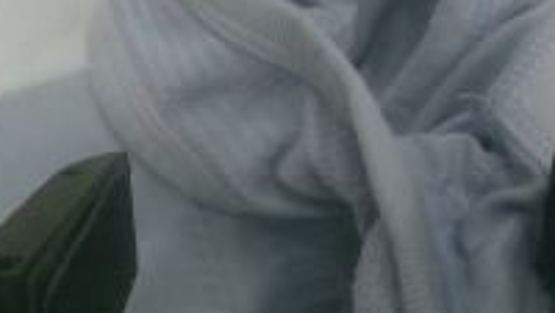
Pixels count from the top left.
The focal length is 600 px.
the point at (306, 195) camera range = 15 cm
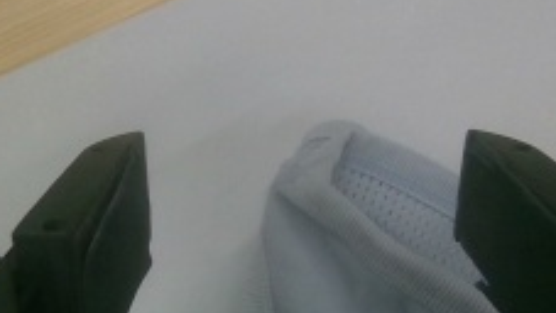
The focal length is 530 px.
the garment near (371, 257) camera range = 19 cm
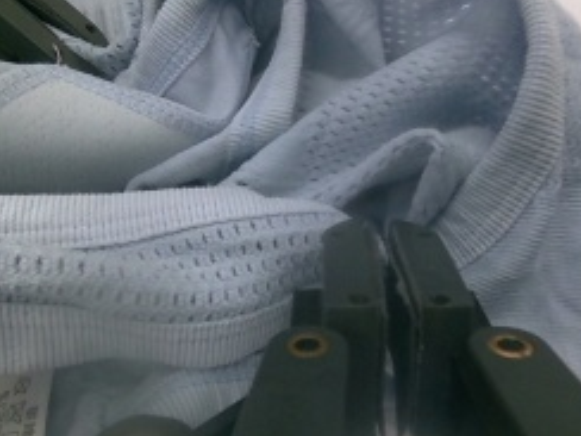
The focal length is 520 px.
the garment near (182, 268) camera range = 10 cm
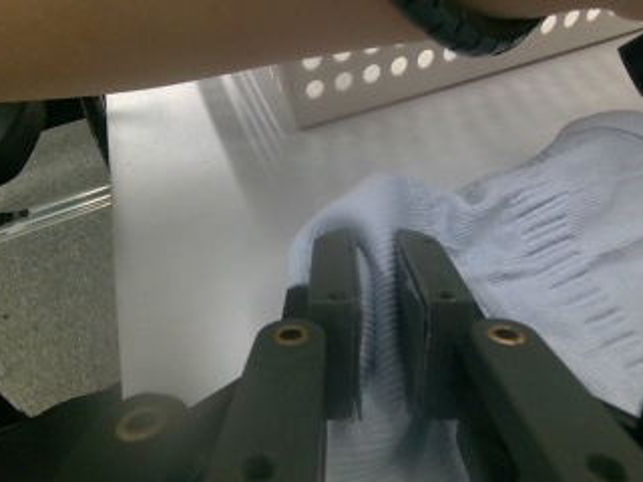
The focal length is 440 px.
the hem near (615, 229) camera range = 15 cm
